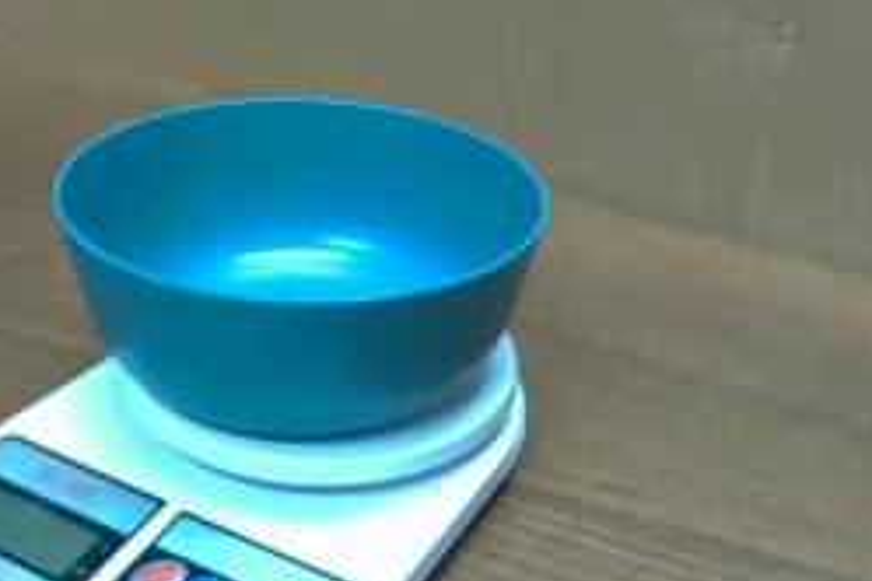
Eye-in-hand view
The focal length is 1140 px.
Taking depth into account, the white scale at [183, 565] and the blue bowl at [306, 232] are 16.8 cm apart.
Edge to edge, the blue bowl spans 13.6 cm.
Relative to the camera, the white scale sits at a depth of 33.7 cm.
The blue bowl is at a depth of 47.2 cm.
